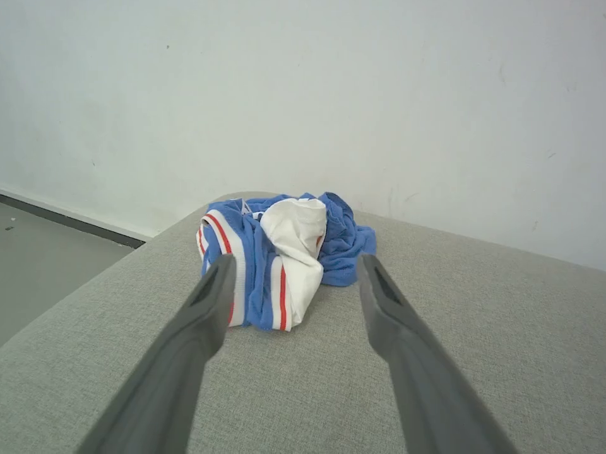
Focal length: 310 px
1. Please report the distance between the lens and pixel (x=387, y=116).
around 55.7 centimetres
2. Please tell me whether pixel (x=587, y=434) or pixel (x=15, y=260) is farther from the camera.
pixel (x=15, y=260)
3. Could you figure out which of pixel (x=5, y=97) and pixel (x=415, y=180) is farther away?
pixel (x=5, y=97)
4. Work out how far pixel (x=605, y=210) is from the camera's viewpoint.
around 50.1 centimetres
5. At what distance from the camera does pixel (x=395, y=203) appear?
around 63.1 centimetres
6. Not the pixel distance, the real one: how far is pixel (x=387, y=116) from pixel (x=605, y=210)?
around 39.9 centimetres
